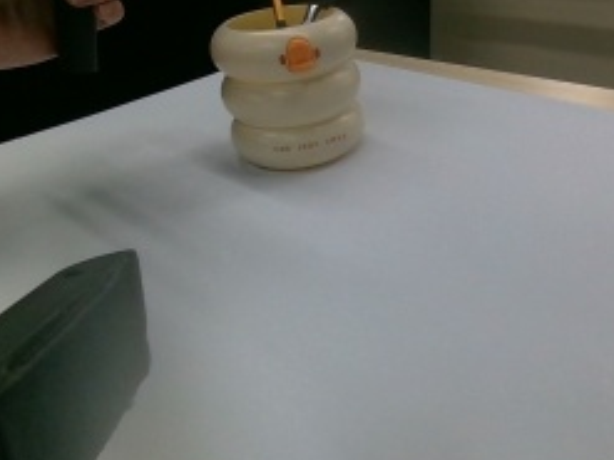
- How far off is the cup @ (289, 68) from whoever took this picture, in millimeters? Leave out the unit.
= 344
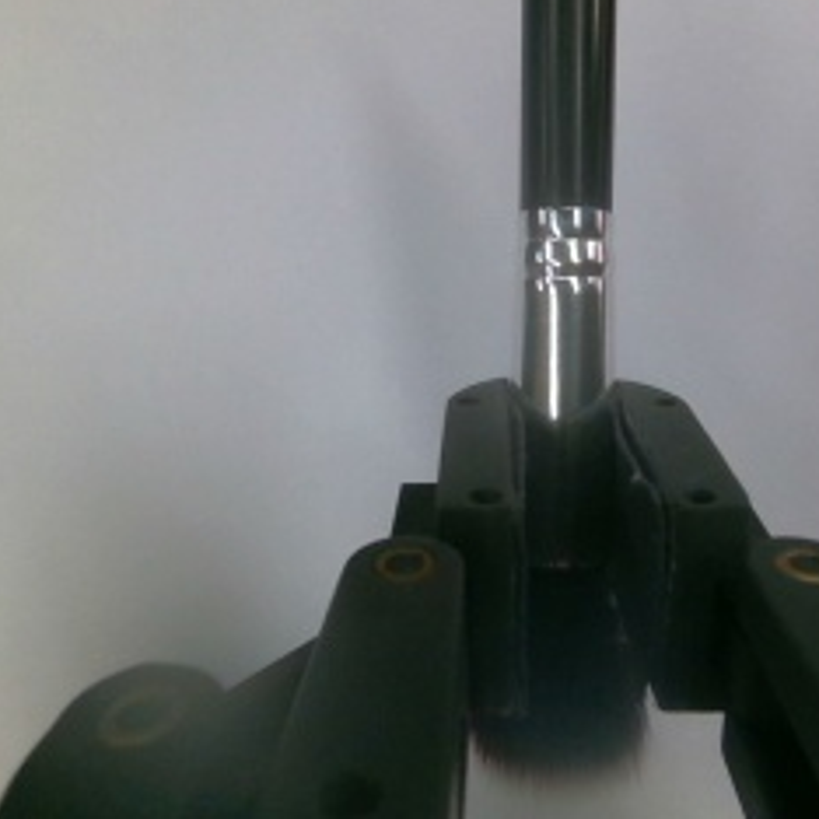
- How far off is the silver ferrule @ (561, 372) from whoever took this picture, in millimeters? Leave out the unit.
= 92
